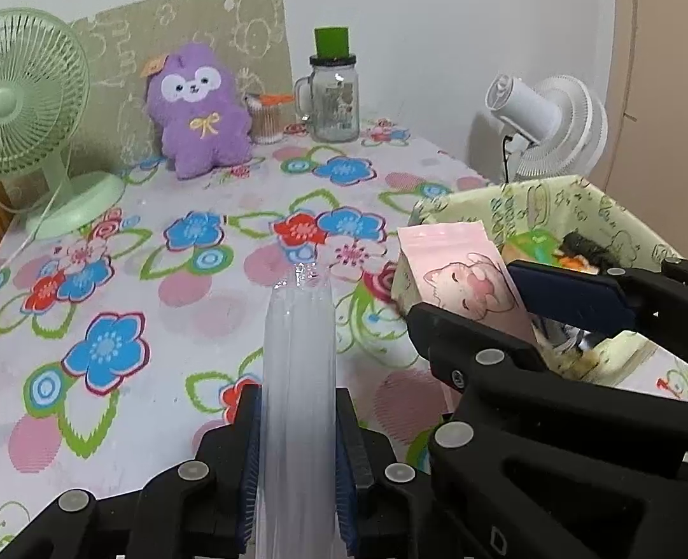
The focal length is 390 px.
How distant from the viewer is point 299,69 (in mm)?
641

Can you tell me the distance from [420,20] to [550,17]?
17.57 inches

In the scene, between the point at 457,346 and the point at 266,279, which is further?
the point at 266,279

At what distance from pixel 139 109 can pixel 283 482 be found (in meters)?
0.66

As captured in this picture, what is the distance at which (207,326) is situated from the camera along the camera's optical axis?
12.27 inches

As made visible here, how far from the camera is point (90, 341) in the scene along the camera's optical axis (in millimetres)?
293

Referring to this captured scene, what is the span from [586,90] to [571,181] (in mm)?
561

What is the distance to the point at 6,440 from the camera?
0.21 m

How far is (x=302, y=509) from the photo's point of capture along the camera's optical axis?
3.59 inches

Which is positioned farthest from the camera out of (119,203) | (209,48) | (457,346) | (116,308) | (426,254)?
(209,48)

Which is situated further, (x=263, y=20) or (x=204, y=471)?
(x=263, y=20)

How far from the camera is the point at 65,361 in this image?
0.27 metres

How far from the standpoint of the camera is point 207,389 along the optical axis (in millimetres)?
264

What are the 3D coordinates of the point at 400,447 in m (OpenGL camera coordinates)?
(0.038, -0.106, -0.232)

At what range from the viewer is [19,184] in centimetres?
50.6

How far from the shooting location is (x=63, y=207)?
0.45 m

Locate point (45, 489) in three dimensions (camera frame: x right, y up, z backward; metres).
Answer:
(-0.205, -0.149, -0.186)

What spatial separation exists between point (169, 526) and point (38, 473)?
0.25 metres

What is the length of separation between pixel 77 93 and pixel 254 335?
36.2 cm

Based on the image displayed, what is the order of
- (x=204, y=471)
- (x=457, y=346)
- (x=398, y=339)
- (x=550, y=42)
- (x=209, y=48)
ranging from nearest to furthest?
(x=204, y=471), (x=457, y=346), (x=398, y=339), (x=209, y=48), (x=550, y=42)

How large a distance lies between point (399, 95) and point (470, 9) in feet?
0.93

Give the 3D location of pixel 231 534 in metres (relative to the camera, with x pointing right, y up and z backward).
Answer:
(-0.020, -0.050, -0.063)

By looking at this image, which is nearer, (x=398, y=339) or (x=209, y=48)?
(x=398, y=339)
